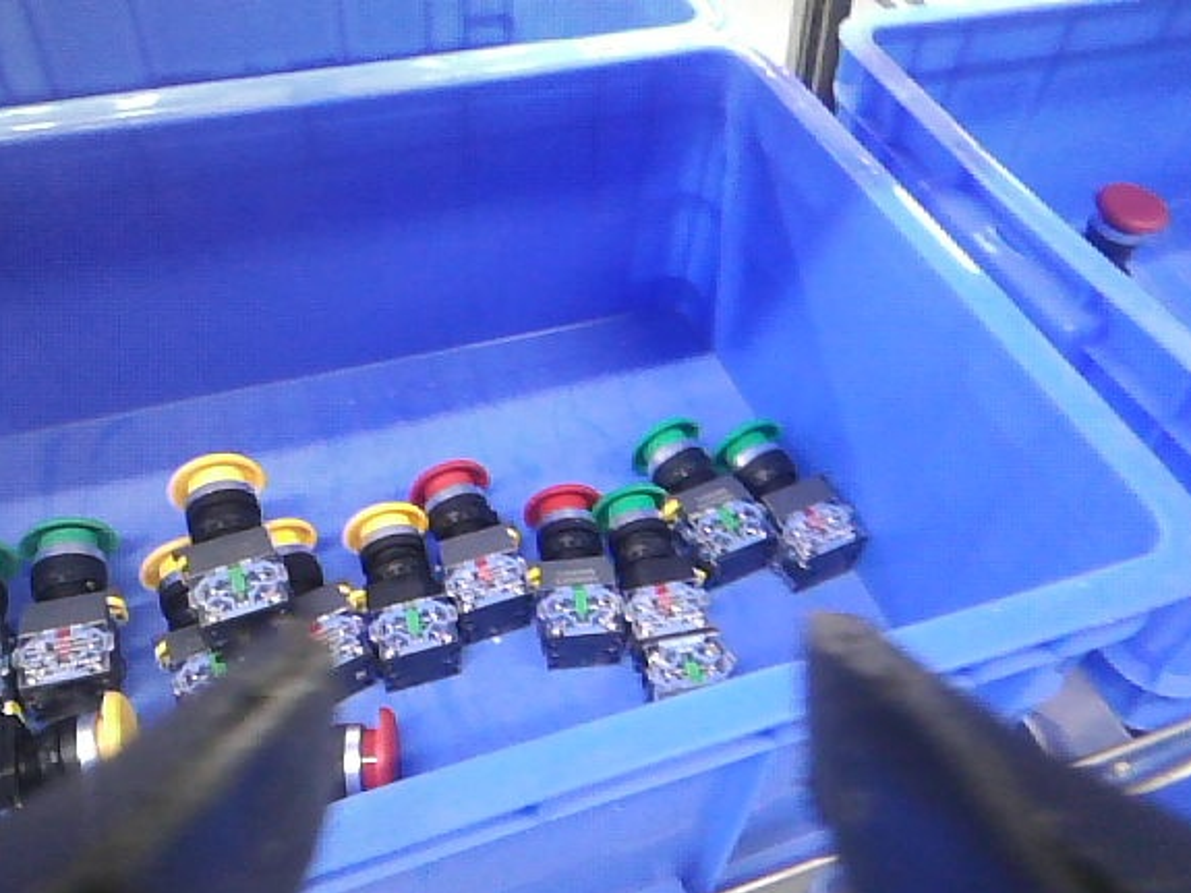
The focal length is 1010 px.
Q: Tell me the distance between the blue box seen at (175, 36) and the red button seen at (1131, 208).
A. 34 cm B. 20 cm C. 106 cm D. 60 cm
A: D. 60 cm
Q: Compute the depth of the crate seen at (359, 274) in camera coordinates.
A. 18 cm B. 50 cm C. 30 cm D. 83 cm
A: B. 50 cm
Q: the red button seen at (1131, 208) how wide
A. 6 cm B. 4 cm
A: B. 4 cm
